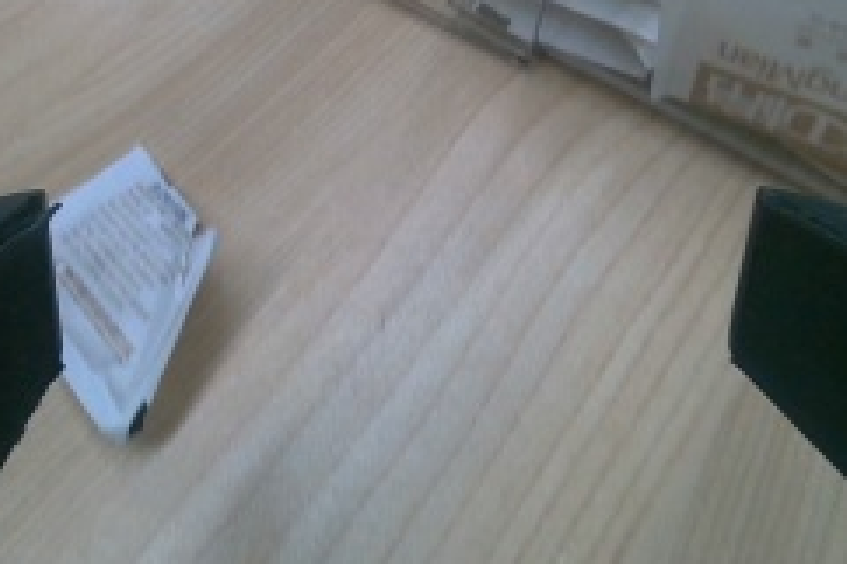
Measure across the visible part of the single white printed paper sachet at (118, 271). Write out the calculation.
Physical size ≈ 5.9 cm
Endpoints: (70, 389), (160, 169)
Size in the image = √((160 - 70)² + (389 - 169)²) = 238 px
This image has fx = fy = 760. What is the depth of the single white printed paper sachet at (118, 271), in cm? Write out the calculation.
Distance = focal length · physical size / size in the image = 760 · 5.9 / 238 = 18.8 cm
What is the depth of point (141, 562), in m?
0.153
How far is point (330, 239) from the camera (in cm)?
18.9
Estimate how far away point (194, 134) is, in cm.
20.9
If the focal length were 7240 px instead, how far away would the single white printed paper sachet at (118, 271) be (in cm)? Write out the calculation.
Distance = focal length · physical size / size in the image = 7240 · 5.9 / 238 = 179.5 cm
